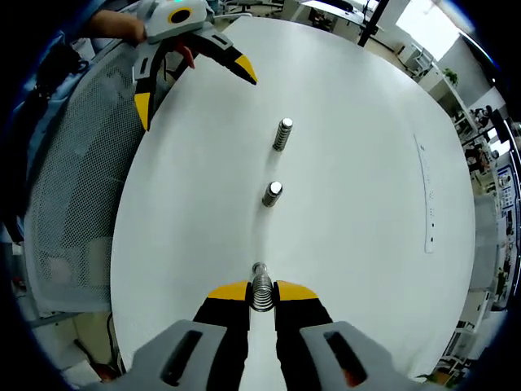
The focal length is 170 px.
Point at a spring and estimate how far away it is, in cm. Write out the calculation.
Pixel: (260, 292)
Edge pixels: (251, 287), (273, 287)
Span in the image = 273 − 251 = 22 px
Actual span ≈ 1.4 cm
Depth = focal length × actual span ÷ span in the image = 170 × 1.4 ÷ 22 = 10.8 cm
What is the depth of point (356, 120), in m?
0.266
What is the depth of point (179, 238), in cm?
19.6
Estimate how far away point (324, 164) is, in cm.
23.7
